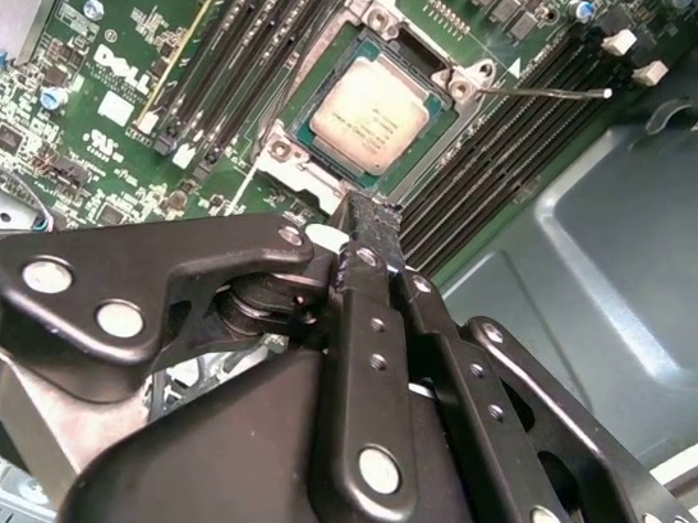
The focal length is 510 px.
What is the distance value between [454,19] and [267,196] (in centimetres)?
11.6

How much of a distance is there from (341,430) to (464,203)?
20.2cm

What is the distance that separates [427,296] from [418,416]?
45 mm

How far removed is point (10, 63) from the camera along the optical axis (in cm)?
21.6

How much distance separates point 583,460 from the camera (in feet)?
0.32

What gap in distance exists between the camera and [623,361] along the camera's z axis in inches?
6.56

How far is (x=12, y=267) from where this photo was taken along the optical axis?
66 millimetres

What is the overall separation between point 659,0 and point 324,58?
139mm

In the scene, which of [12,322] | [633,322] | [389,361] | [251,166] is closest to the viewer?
[12,322]

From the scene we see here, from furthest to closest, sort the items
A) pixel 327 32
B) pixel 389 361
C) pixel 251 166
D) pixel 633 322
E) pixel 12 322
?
pixel 251 166
pixel 327 32
pixel 633 322
pixel 389 361
pixel 12 322

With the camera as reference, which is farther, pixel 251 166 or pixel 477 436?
pixel 251 166

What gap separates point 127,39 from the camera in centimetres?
21.2

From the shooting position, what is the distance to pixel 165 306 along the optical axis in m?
0.07

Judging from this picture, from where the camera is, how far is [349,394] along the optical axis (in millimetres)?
73

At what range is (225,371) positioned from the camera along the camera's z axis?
12.81 inches

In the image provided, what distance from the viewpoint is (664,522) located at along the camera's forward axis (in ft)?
0.28

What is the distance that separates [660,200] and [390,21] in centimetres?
12.7

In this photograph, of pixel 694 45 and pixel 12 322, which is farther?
pixel 694 45

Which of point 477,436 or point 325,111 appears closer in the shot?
point 477,436

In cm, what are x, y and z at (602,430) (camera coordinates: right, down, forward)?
(5.2, 3.5, 10.6)

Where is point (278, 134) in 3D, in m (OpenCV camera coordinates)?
(-0.033, -0.058, 0.230)

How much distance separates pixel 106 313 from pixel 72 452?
0.02 m

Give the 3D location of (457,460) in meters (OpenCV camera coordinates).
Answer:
(0.017, 0.032, 0.082)
